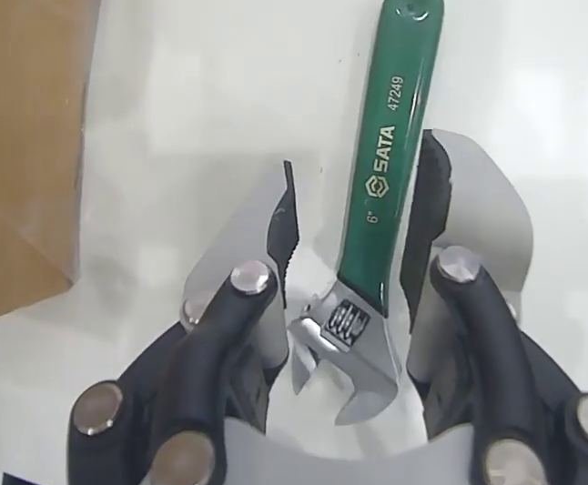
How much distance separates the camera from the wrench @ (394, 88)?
About 136 mm
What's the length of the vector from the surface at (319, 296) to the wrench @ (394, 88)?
About 81 mm
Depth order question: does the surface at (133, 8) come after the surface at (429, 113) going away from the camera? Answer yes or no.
Yes
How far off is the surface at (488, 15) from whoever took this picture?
About 135 mm
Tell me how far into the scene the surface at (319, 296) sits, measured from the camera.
About 170 mm
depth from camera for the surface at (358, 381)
About 158 mm
